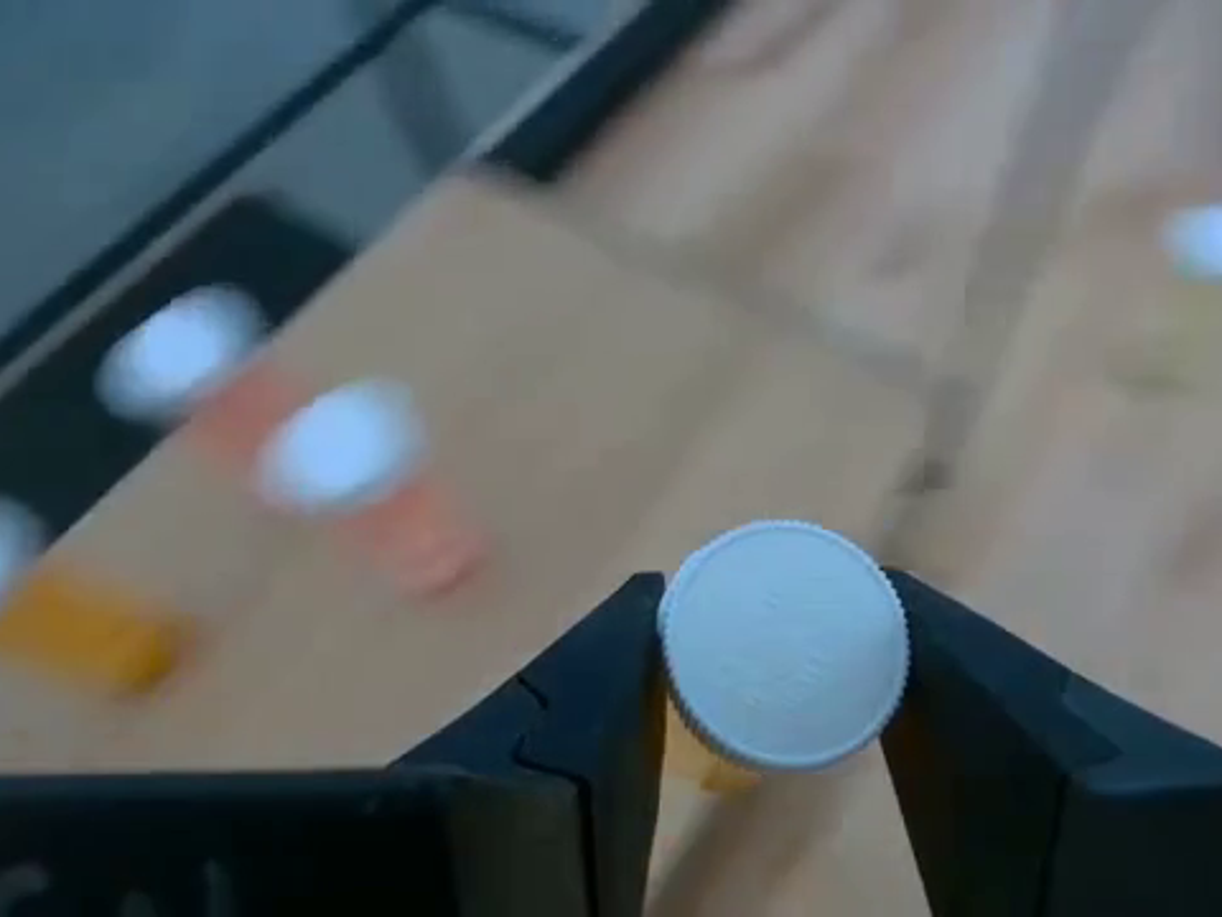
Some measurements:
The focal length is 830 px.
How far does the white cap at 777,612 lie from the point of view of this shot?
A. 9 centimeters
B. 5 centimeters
A.
